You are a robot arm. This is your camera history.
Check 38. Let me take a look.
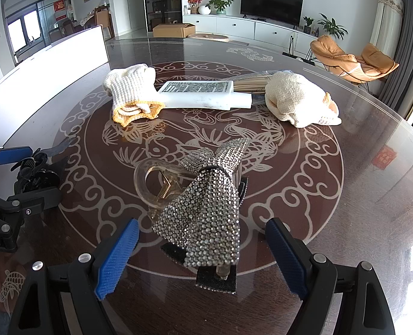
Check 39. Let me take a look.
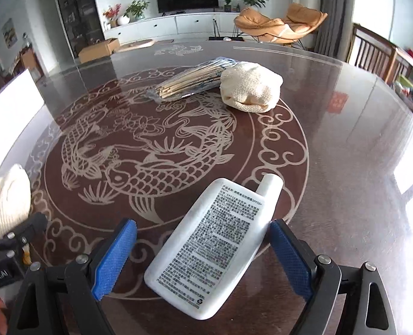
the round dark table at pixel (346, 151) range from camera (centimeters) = 15.6
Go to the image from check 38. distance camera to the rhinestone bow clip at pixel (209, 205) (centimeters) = 8.1
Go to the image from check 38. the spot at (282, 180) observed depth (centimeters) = 14.2
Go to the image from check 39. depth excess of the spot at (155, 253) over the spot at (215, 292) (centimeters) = 3.0
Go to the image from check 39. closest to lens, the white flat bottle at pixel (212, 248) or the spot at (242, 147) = white flat bottle at pixel (212, 248)
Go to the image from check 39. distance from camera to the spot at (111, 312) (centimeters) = 8.0
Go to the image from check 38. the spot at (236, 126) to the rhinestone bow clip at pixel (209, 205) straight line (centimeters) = 11.9
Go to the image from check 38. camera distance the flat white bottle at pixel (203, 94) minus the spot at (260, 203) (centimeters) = 5.2
